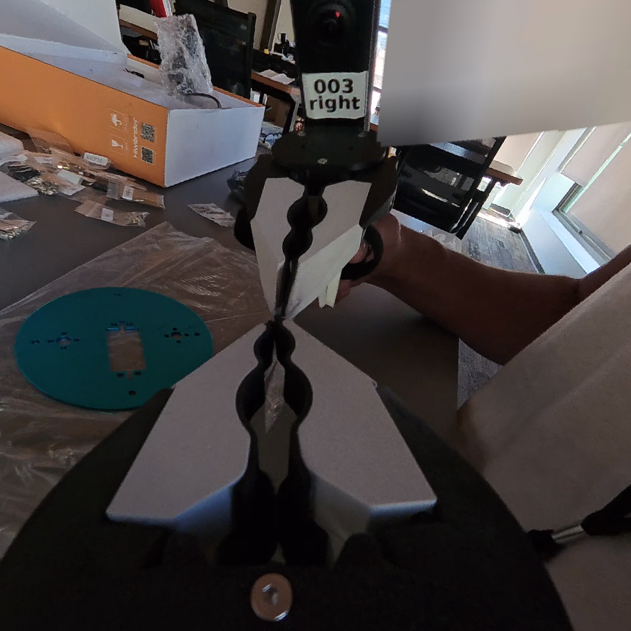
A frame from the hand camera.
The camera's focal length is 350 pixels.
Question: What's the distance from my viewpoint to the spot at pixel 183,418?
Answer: Depth: 0.080 m.

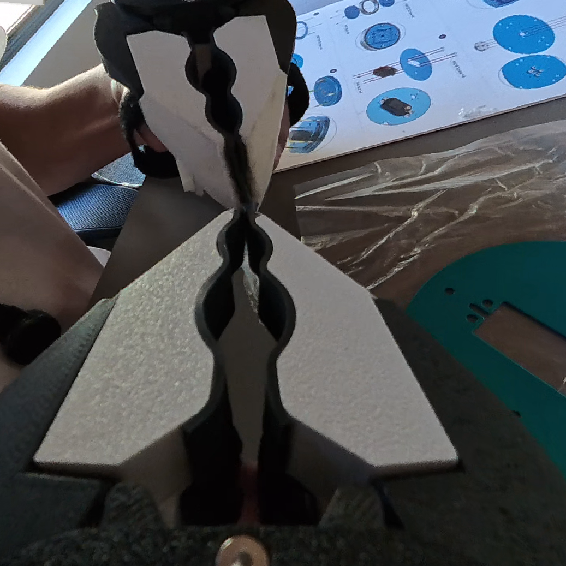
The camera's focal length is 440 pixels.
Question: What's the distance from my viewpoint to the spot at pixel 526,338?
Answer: Depth: 0.186 m.

